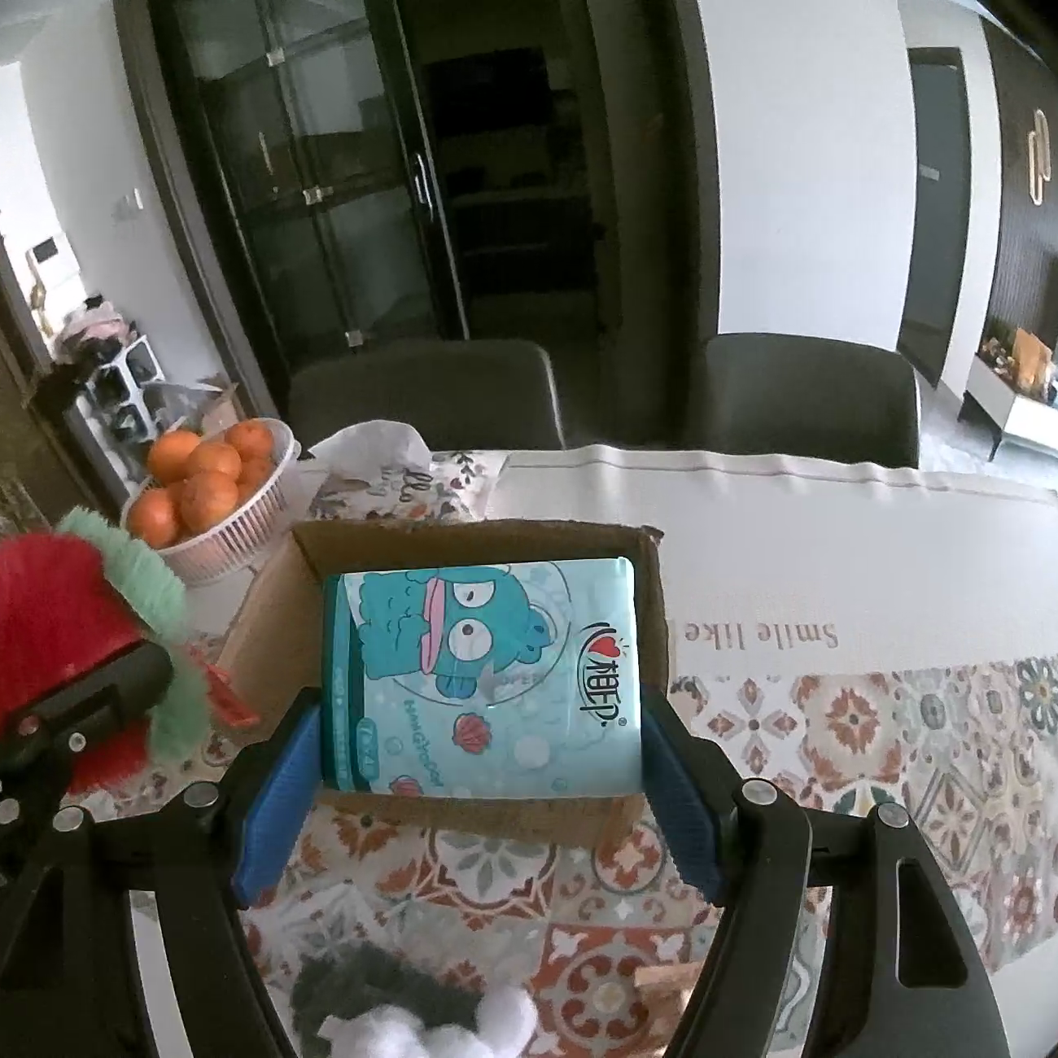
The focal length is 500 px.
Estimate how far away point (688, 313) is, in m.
1.25
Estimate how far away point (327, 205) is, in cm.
116.2
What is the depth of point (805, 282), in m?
0.96
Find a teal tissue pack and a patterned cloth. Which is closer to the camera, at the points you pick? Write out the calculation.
Teal tissue pack: pixel (467, 681), depth ≈ 10.1 cm
Patterned cloth: pixel (449, 909), depth ≈ 27.2 cm
Depths: 10.1 < 27.2
Answer: teal tissue pack
